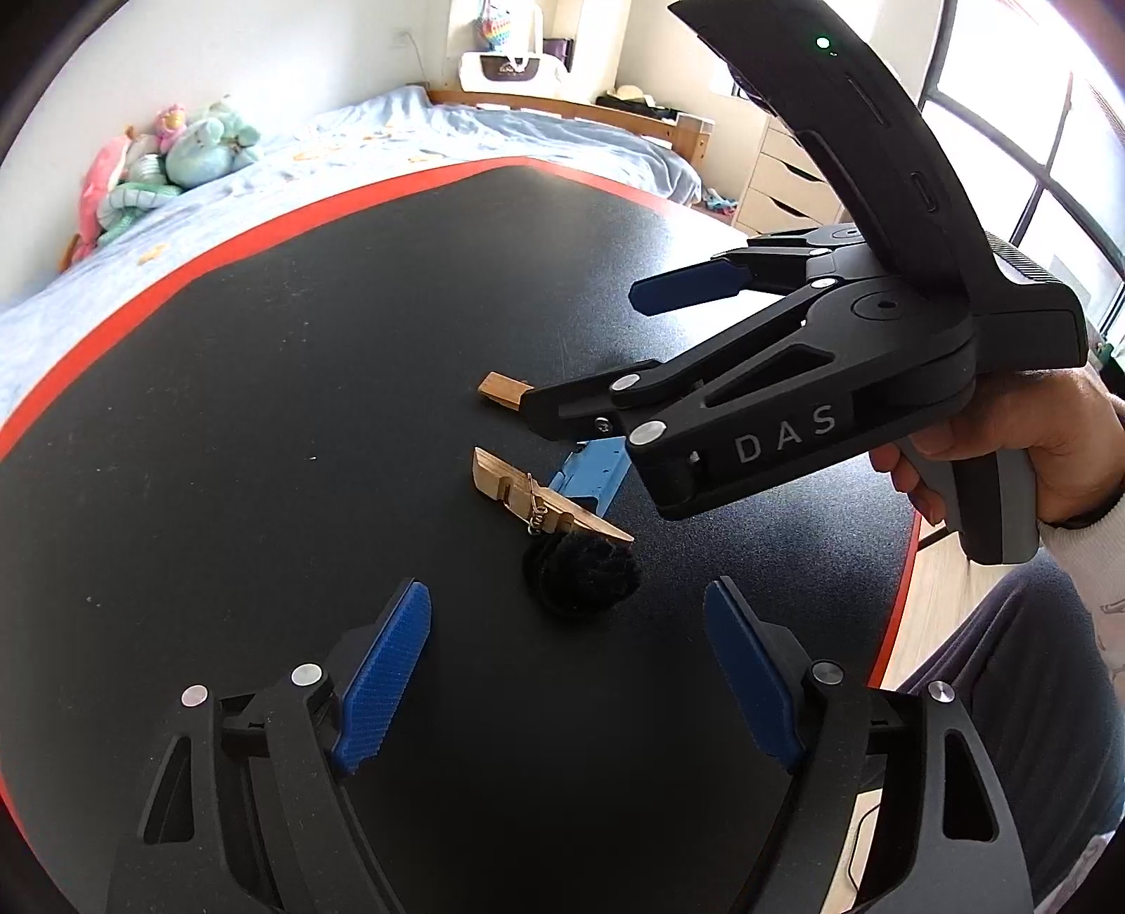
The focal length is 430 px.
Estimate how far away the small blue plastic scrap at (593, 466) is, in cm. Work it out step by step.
Real size: about 2.2 cm
Edge pixels: (571, 454), (622, 483)
Size in the image = sqrt((622 - 571)^2 + (483 - 454)^2) = 59 px
Depth = focal length * real size / size in the image = 430 * 2.2 / 59 = 16.0 cm
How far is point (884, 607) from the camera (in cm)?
14.7
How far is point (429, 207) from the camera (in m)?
0.312
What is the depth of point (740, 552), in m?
0.156
